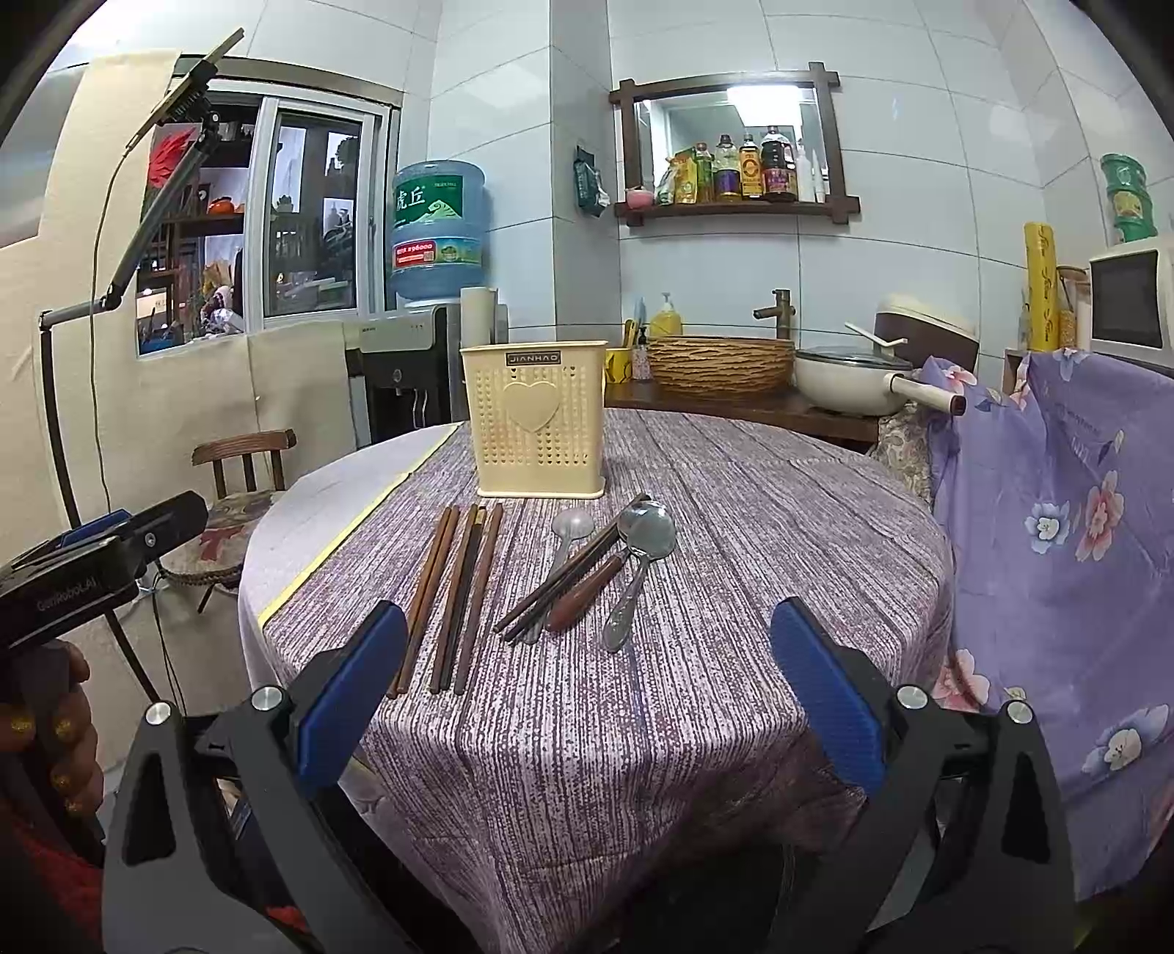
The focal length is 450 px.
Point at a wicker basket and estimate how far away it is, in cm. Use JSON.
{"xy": [698, 365], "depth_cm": 95.9}
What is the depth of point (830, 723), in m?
0.074
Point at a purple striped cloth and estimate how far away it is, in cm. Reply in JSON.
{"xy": [577, 770], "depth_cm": 16.6}
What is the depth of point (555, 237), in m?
1.071
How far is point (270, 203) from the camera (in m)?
0.810
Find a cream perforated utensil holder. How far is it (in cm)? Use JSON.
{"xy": [536, 398], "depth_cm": 42.5}
